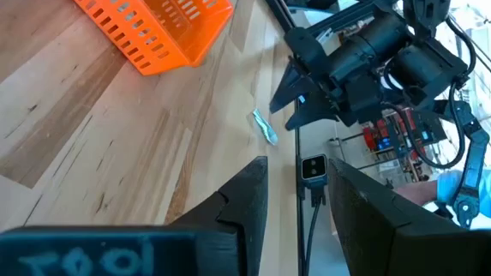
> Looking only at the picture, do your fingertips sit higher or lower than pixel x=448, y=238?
The fingertips are higher in the picture.
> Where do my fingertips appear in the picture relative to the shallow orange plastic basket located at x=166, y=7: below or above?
The fingertips appear below the shallow orange plastic basket located at x=166, y=7 in the picture.
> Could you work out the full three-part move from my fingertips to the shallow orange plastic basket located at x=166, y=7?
134 mm to the left, 73 mm up and 240 mm forward from the fingertips.
